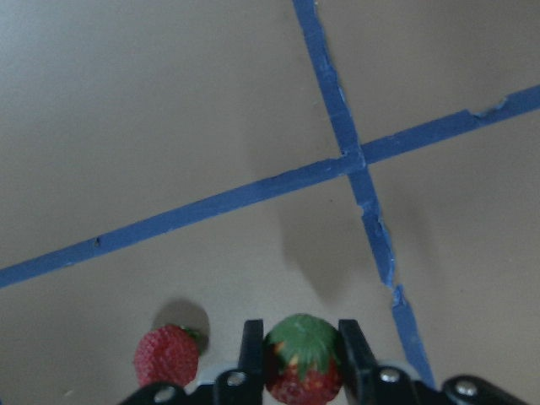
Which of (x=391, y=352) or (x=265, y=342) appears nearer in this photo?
(x=265, y=342)

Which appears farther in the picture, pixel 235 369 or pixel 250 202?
pixel 250 202

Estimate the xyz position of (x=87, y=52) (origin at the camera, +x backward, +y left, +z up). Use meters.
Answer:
(-0.196, 0.092, 0.076)

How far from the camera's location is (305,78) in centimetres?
18.3

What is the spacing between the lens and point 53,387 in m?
0.221

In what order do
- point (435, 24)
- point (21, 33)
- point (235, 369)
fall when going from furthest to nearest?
point (21, 33) → point (435, 24) → point (235, 369)

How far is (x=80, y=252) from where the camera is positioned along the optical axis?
0.209 metres

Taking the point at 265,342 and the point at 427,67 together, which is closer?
the point at 265,342

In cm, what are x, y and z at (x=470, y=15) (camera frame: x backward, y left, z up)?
(-17.1, -8.7, 8.2)

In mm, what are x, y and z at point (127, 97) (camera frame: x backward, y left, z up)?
(-196, 72, 53)

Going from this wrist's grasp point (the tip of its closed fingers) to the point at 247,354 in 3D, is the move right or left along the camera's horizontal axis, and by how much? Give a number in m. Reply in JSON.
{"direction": "left", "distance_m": 0.020}

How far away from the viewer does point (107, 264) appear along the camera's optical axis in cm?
20.7

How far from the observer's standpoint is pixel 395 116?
0.590 ft

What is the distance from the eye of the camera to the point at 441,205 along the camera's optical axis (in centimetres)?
18.2

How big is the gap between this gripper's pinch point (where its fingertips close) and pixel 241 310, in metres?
0.048

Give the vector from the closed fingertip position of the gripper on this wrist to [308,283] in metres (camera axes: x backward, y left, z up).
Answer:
(-0.033, -0.006, 0.019)

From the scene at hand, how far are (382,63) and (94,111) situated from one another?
0.143 metres

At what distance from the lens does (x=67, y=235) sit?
0.209 meters

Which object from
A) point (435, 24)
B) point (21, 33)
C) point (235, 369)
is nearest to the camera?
point (235, 369)

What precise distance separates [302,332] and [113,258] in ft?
0.375

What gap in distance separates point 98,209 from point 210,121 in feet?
0.248

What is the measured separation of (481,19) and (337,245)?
0.118 meters

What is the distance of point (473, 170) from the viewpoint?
0.178m

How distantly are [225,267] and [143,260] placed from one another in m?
0.044

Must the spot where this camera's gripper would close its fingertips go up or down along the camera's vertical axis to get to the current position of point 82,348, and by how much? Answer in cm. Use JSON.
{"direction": "down", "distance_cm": 2.2}

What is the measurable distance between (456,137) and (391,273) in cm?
7.0

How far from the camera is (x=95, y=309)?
21.1 centimetres
